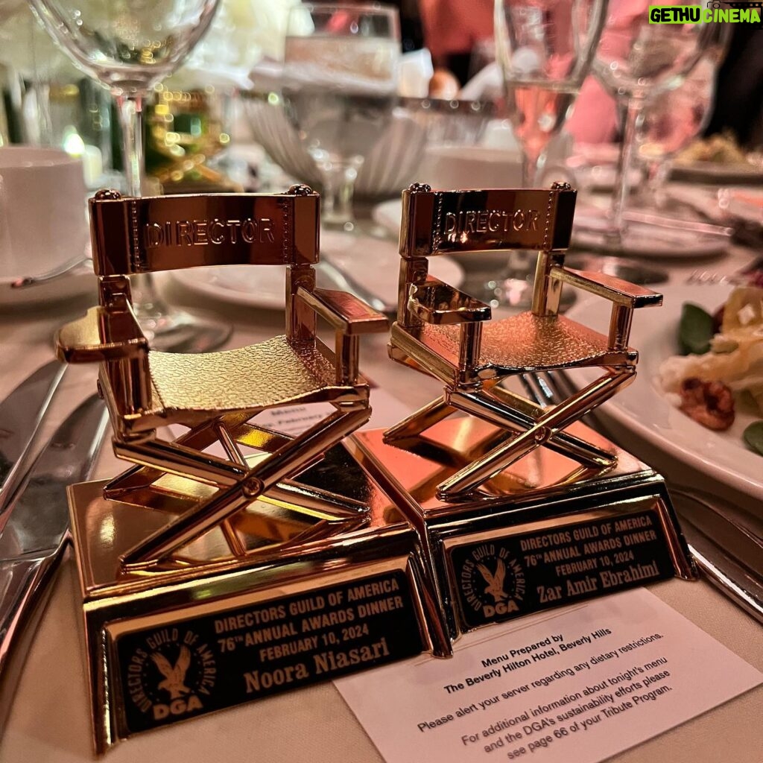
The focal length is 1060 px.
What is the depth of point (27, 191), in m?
0.470
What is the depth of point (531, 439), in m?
0.385
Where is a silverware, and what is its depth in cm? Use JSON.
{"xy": [52, 273], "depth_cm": 50.2}
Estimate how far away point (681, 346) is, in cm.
50.4
